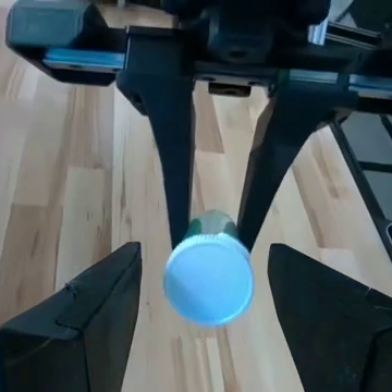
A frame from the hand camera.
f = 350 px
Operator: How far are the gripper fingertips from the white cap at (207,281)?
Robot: 0.7 centimetres
